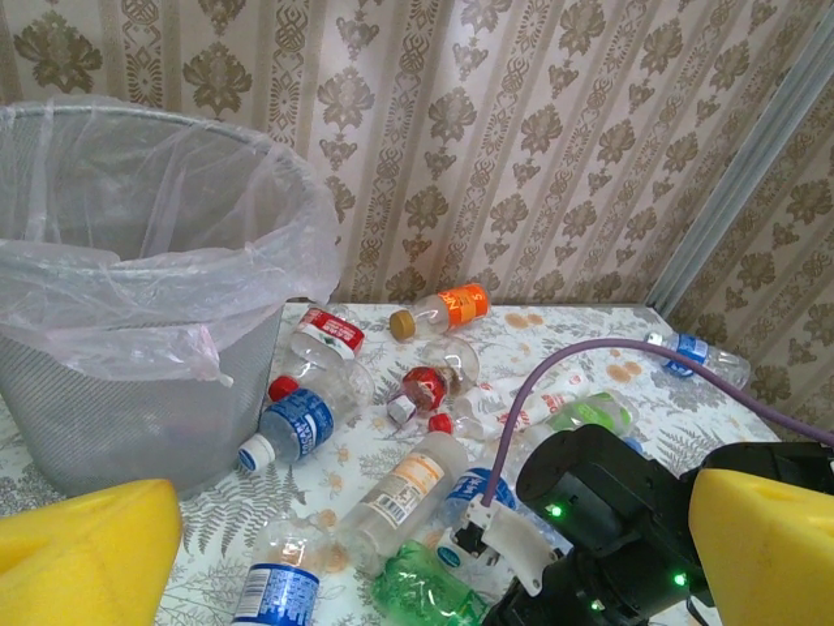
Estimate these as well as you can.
<question>Should the operator aim the camera further right or left to frame the white cap at <256, 453> in the middle?</question>
<answer>Left</answer>
<question>Would it be false to say the white cap at <256, 453> is to the left of the green bottle at <415, 592> from the camera's view?</question>
<answer>No</answer>
